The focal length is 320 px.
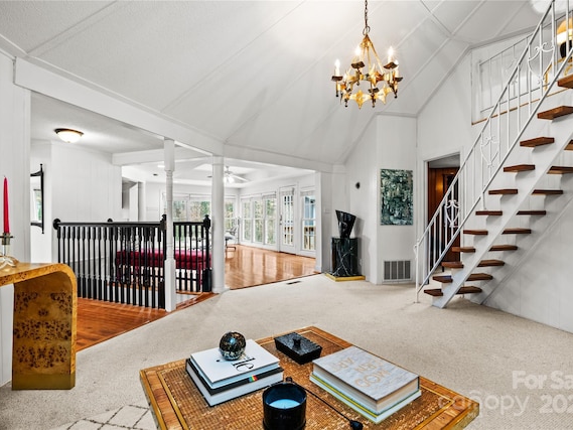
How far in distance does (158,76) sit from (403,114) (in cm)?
376

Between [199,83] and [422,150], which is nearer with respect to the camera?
[199,83]

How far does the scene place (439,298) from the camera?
12.6 ft

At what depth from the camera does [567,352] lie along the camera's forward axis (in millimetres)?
2580

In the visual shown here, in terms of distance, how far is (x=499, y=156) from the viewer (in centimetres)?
394

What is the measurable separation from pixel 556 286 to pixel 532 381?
153 cm

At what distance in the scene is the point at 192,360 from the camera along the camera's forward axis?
4.09ft

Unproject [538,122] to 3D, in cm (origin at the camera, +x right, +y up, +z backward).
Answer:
(282, 104, -348)

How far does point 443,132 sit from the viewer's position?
15.6ft

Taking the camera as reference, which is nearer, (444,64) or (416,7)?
(416,7)

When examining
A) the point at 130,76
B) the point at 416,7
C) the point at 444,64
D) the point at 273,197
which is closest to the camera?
the point at 130,76

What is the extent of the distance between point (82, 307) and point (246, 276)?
2607mm

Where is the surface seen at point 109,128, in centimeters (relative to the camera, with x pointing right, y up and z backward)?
(-241, 118, -438)

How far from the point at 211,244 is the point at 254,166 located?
119 inches

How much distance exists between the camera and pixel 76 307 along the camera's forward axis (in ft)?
7.09

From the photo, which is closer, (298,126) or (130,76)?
(130,76)

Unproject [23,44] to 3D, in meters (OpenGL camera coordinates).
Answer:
(-1.80, 1.17, -2.23)

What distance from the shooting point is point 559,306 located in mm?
3136

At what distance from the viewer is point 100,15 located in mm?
2297

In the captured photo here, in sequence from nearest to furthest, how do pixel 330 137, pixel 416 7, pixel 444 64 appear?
pixel 416 7 → pixel 444 64 → pixel 330 137

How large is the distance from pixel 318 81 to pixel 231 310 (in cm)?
316

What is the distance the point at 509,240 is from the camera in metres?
3.71

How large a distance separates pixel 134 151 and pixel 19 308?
13.4ft
